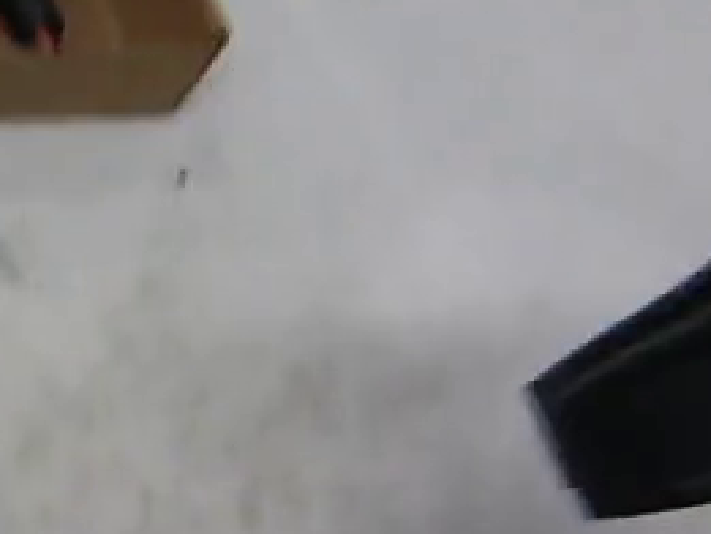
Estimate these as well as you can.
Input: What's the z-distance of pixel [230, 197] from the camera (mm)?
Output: About 376 mm from the camera.
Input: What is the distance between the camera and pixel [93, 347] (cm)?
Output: Estimated at 33.2 cm.
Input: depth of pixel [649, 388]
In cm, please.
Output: I'd say 21.3 cm.
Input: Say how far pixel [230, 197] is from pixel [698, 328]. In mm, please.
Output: Roughly 191 mm.
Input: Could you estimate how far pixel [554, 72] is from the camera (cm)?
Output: About 48.1 cm from the camera.
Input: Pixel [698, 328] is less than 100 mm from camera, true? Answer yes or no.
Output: no
